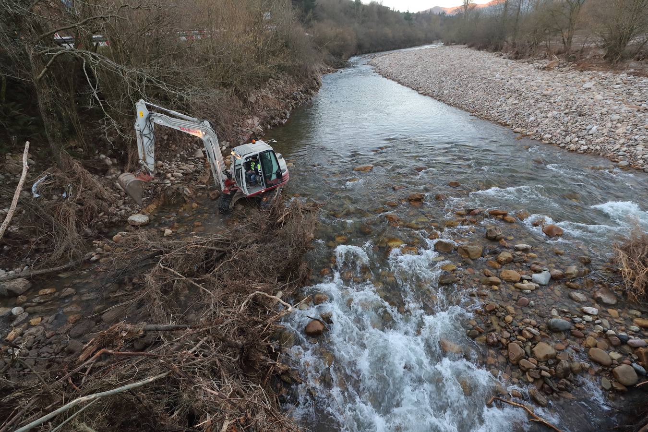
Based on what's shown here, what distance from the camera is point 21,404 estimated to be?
3.12m

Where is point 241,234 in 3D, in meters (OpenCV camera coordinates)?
(-2.05, 0.47, 7.35)

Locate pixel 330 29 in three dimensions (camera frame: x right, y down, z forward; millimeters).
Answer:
(858, -26745, 42250)

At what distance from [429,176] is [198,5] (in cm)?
1300

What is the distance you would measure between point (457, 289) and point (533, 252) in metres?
2.36

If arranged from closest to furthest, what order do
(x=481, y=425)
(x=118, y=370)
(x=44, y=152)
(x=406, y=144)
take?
1. (x=118, y=370)
2. (x=481, y=425)
3. (x=44, y=152)
4. (x=406, y=144)

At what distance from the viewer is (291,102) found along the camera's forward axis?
21484 millimetres

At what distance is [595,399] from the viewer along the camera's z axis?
4.48 meters

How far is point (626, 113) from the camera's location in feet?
40.0

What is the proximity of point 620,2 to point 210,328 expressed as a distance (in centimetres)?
2451

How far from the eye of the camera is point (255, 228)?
7855 millimetres

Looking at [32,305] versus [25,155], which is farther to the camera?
[32,305]

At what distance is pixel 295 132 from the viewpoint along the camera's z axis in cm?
1705

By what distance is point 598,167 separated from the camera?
1079 cm

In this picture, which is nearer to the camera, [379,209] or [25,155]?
[25,155]

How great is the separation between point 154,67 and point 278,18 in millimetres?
14007

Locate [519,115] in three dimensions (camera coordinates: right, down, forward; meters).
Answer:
(10.39, -5.33, 15.73)

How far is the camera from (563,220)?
8.21 m

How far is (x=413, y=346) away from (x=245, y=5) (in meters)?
19.9

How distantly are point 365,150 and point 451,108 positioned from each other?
9672 mm

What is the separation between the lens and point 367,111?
20.6m

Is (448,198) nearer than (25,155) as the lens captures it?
No

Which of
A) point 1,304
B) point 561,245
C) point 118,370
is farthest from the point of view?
point 561,245
